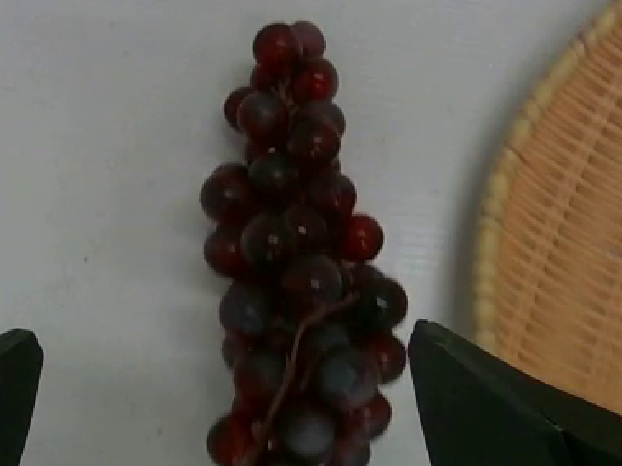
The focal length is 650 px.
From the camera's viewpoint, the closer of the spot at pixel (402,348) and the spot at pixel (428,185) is the spot at pixel (402,348).
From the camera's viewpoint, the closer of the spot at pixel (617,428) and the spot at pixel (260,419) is the spot at pixel (617,428).
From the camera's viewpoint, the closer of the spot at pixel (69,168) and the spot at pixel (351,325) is the spot at pixel (351,325).
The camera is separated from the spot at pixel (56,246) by eleven inches.
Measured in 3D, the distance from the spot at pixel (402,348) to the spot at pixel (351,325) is one inch.
